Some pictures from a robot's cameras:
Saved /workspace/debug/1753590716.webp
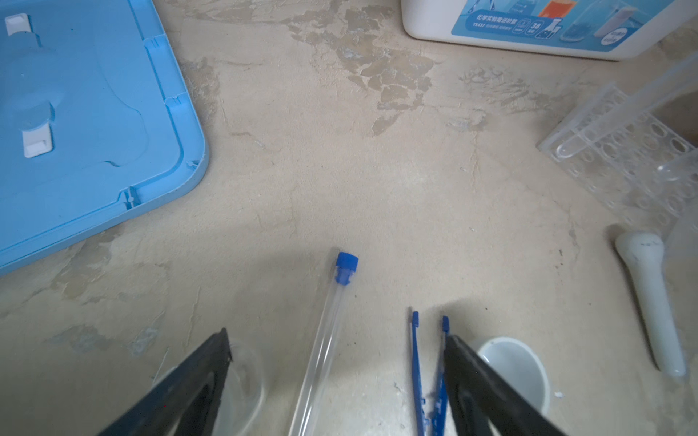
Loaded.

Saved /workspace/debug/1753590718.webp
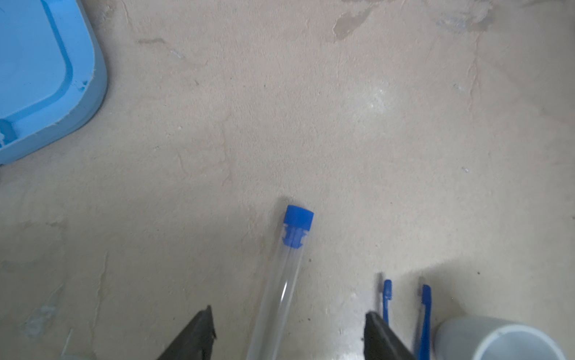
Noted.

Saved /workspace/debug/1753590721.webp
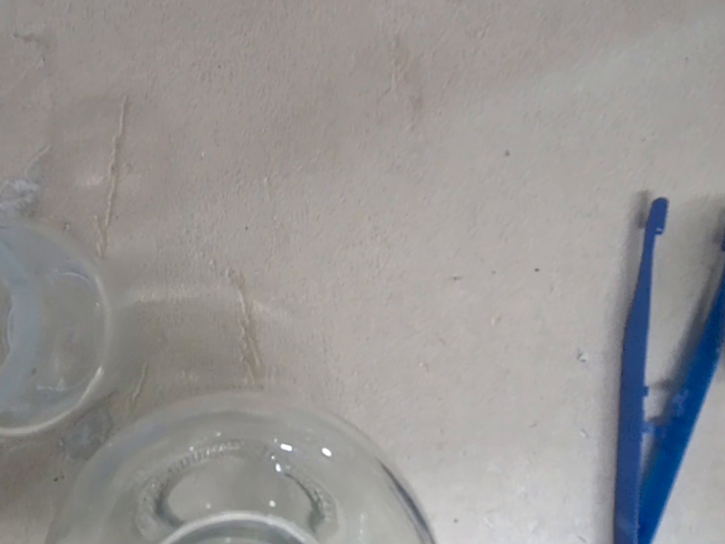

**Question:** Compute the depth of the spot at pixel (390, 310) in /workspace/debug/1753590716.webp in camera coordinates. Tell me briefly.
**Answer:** Estimated at 18.1 cm.

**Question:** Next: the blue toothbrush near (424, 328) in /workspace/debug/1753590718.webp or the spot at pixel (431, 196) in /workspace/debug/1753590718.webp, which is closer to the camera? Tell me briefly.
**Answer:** That would be the blue toothbrush near (424, 328) in /workspace/debug/1753590718.webp.

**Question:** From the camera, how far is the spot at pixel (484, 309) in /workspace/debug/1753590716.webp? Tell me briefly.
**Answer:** Its depth is about 18.6 cm.

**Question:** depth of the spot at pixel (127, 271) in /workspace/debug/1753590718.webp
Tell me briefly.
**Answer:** It's 13.4 cm away.

